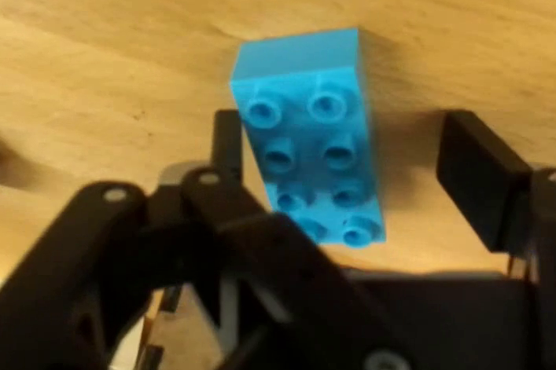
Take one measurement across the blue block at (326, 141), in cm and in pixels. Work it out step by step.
Real size ~ 3.2 cm
Edge pixels: (253, 152), (371, 135)
Apparent size = sqrt((371 - 253)**2 + (152 - 135)**2) = 119 px
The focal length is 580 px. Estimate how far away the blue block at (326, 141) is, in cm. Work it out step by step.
Depth = focal length * real size / apparent size = 580 * 3.2 / 119 = 15.6 cm
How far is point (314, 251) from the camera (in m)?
0.092
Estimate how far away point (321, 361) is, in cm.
7.1
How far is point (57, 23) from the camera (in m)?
0.173
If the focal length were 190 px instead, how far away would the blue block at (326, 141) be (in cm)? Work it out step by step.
Depth = focal length * real size / apparent size = 190 * 3.2 / 119 = 5.1 cm
